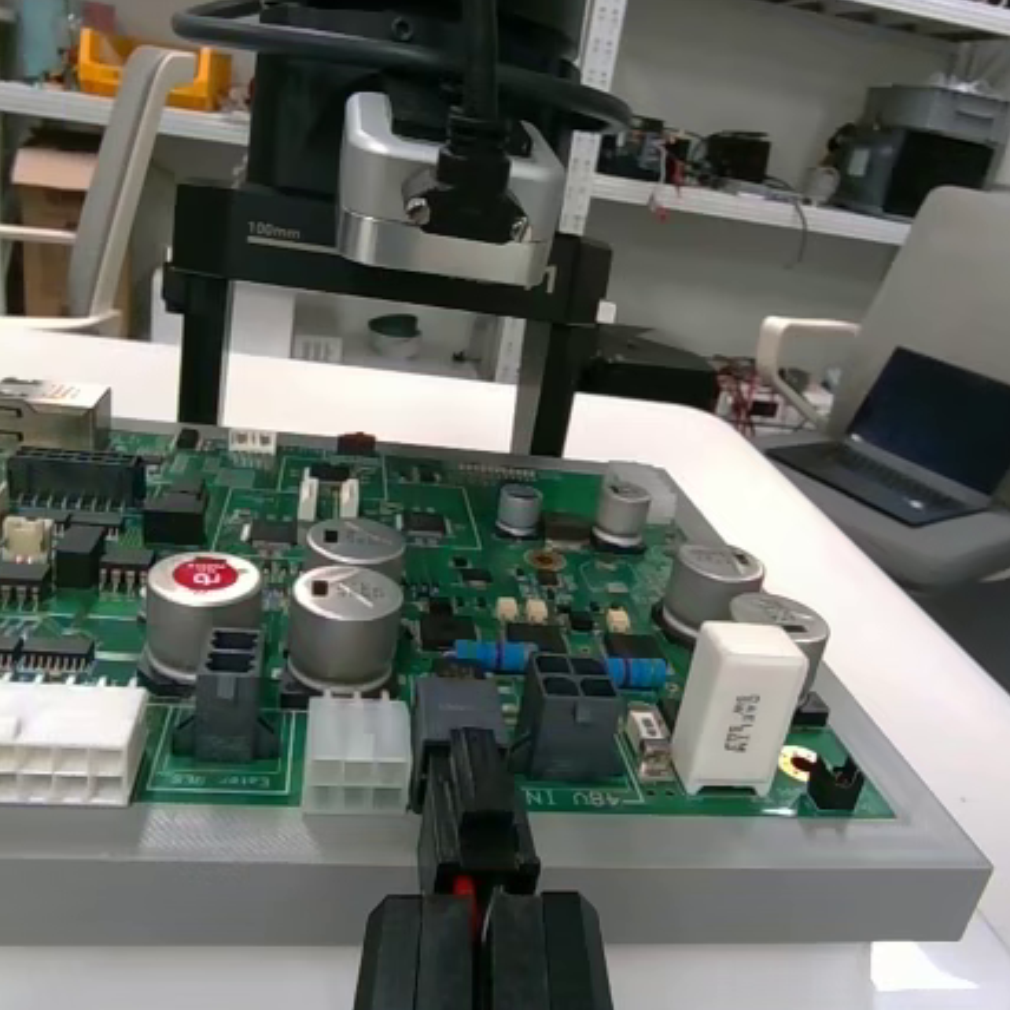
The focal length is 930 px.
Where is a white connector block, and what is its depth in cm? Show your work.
Position in the image: (31, 739)
Edges: (47, 683), (47, 803)
Size in the image = 803 - 683 = 120 px
Actual size ≈ 1.6 cm
Distance from the camera = focal length · actual size / size in the image = 930 · 1.6 / 120 = 12.4 cm
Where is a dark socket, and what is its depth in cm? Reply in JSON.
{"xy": [451, 711], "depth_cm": 13.4}
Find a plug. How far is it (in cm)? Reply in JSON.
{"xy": [470, 824], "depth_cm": 11.4}
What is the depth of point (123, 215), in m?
1.015
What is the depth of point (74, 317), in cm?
111.6
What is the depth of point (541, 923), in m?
0.101
